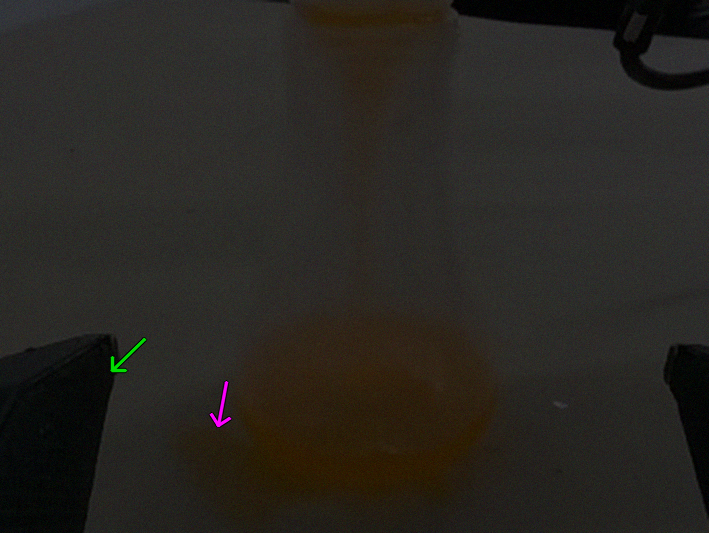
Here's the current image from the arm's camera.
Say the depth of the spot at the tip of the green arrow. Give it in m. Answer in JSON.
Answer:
{"estimate_m": 0.099}
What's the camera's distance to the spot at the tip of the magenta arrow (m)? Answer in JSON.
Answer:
{"estimate_m": 0.249}
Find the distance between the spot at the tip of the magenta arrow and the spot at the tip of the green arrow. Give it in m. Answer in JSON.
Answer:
{"estimate_m": 0.155}
